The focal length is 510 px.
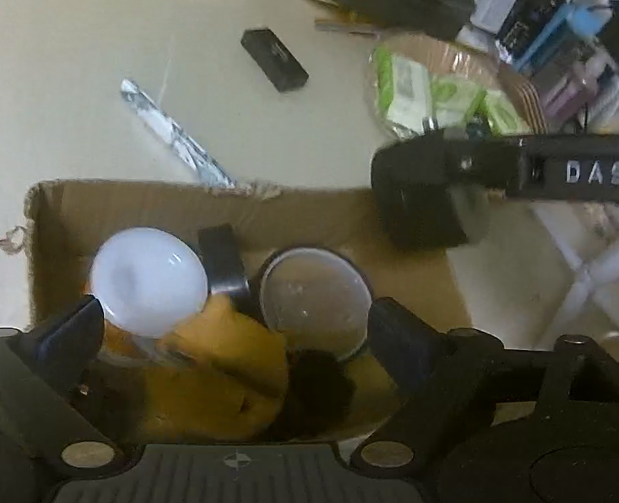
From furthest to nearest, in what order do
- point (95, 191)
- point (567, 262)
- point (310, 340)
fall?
1. point (567, 262)
2. point (310, 340)
3. point (95, 191)

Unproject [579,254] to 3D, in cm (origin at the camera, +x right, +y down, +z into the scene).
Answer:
(31.1, 1.2, 52.3)

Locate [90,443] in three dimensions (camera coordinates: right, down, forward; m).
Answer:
(-0.030, 0.028, 0.063)

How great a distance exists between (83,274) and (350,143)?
0.265 metres

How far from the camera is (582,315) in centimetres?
47.5

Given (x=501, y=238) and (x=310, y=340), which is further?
(x=501, y=238)

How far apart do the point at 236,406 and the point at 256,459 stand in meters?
0.146

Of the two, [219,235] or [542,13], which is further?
[542,13]

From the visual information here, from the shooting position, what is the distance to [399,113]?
1.448ft

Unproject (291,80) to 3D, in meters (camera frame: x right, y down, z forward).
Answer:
(-0.014, -0.146, 0.416)

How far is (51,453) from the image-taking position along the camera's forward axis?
0.197 feet

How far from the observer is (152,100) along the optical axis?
35.0 centimetres

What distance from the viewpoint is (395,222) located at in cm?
23.2

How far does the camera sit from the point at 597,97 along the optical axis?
623mm

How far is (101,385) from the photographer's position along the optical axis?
0.231m

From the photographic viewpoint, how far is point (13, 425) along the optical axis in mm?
65

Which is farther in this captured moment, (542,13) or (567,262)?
(542,13)

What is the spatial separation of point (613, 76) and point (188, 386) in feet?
2.305

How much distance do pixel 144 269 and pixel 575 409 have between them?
18.8cm

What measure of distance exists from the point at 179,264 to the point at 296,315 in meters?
0.105

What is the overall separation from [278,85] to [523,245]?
0.956 feet

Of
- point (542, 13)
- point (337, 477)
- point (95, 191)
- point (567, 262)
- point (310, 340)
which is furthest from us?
point (542, 13)

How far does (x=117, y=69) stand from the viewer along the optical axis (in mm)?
346
